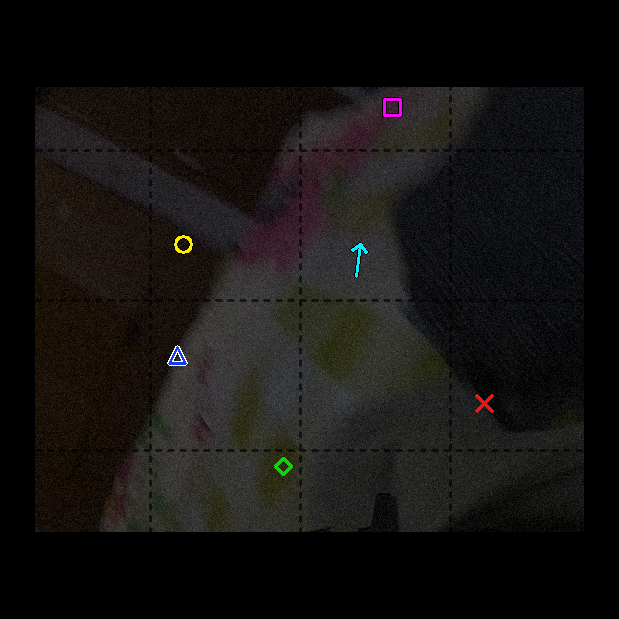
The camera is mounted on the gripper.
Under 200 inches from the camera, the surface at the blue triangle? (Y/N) Y.
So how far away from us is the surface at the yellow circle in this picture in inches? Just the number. 90.6
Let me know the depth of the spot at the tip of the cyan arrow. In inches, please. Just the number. 17.2
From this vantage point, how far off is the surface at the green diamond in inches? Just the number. 14.0
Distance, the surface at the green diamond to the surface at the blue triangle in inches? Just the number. 82.0
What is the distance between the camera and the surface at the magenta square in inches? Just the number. 26.2
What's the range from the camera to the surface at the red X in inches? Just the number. 6.0
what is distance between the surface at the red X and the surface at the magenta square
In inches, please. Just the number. 23.7
